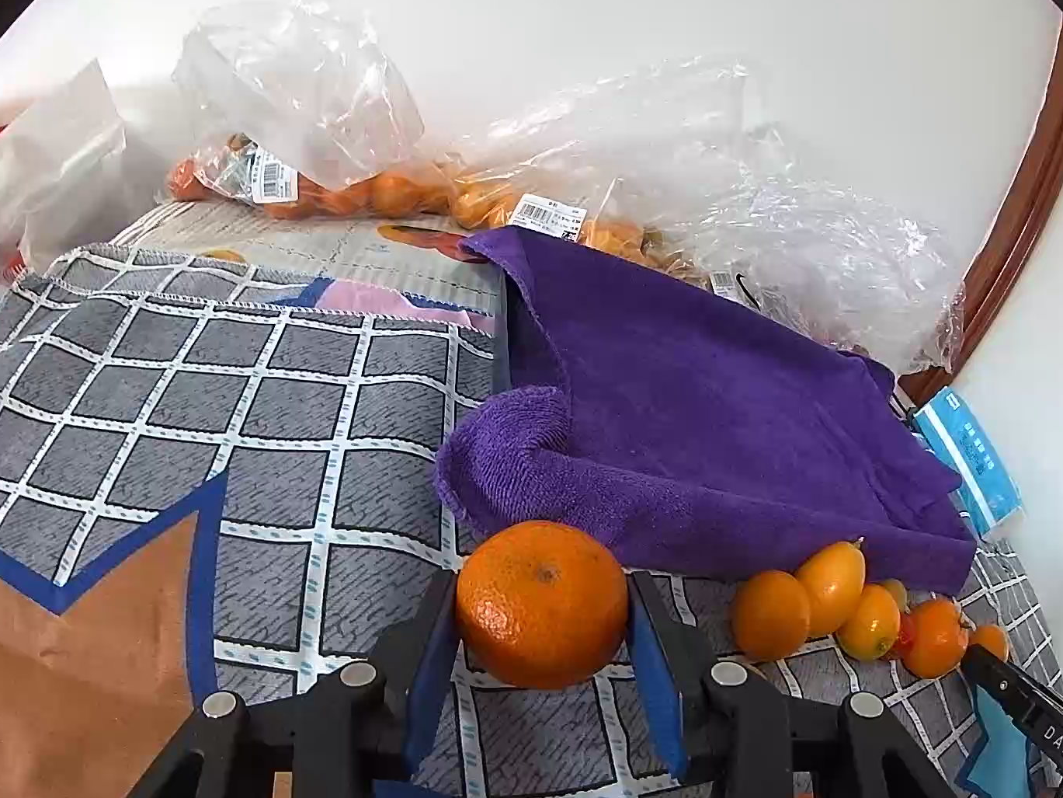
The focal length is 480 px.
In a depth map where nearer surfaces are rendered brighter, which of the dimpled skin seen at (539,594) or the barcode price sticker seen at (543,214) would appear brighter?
the dimpled skin
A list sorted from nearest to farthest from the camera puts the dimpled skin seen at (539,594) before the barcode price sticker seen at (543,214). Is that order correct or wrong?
correct
